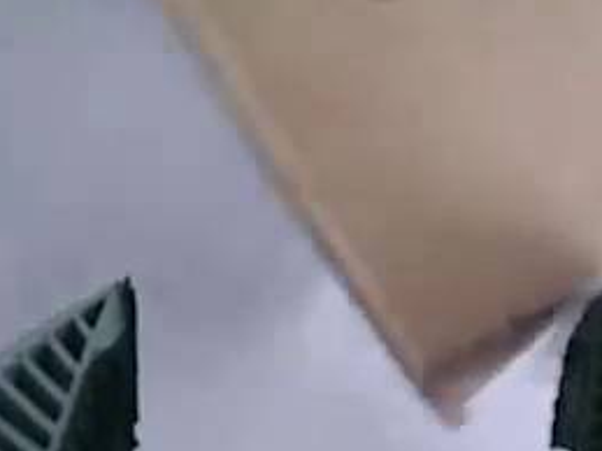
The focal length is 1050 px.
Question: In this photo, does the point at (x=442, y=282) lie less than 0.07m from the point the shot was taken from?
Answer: nope

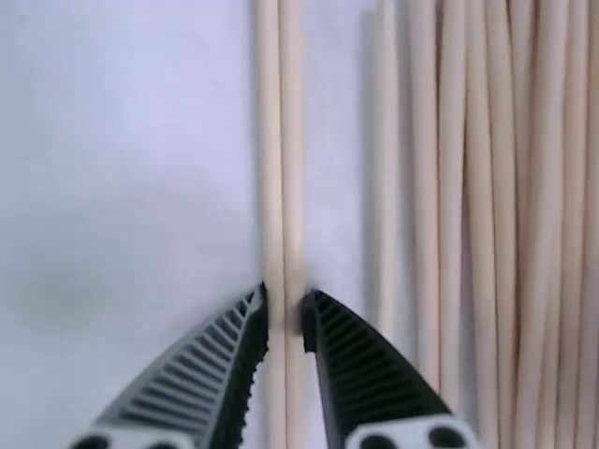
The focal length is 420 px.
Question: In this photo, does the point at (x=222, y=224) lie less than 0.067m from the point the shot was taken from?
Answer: nope

